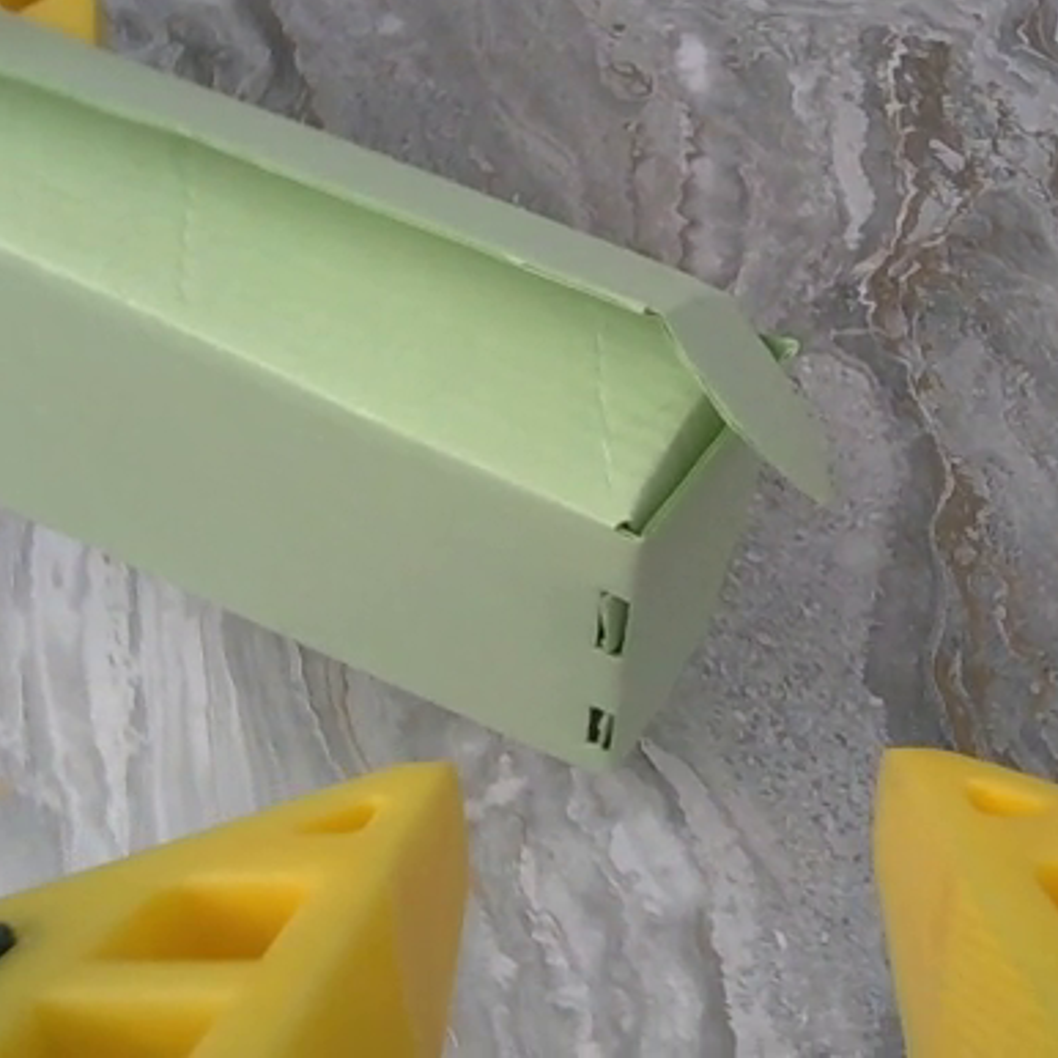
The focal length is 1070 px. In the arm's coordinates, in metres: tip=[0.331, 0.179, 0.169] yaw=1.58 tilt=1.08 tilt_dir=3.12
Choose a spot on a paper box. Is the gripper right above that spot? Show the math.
Paper box: pixel (450, 439)
Spot straight below the gripper: (627, 1027)
Offset right in the image ≈ -0.026 m
Offset up in the image ≈ 0.049 m
Image right, in the arm's axes = (cos(yaw), sin(yaw)) = (cos(1.58), sin(1.58)) = (-0.009, 1.000)
Image up, in the arm's axes = (-sin(yaw), cos(yaw)) = (-1.000, -0.009)
Move = offset right × image right + offset up × image up = -0.026 × (-0.009, 1.000) + 0.049 × (-1.000, -0.009) = (-0.049, -0.026) m
Target = tip + move = (0.331, 0.179) + (-0.049, -0.026) = (0.282, 0.153) m
Length of the move = √((-0.049)² + (-0.026)²) = 0.055 m
Lined up (within 0.02 m)? 0.055 ≥ 0.02, so no
